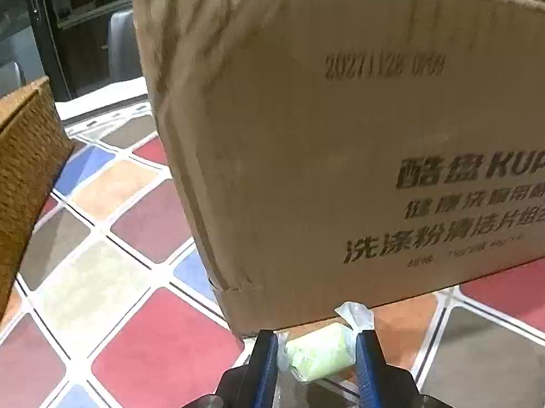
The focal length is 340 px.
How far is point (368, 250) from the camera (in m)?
0.130
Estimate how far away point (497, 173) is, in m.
0.114
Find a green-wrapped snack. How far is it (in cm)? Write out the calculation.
Position in the image: (324, 351)
Edge pixels: (314, 331), (331, 374)
Apparent span = √((331 - 314)² + (374 - 331)²) = 46 px
True span ≈ 1.7 cm
Distance = focal length × true span / apparent span = 340 × 1.7 / 46 = 12.6 cm
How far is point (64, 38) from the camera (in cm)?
199.3
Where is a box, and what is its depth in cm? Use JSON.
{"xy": [374, 135], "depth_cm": 9.0}
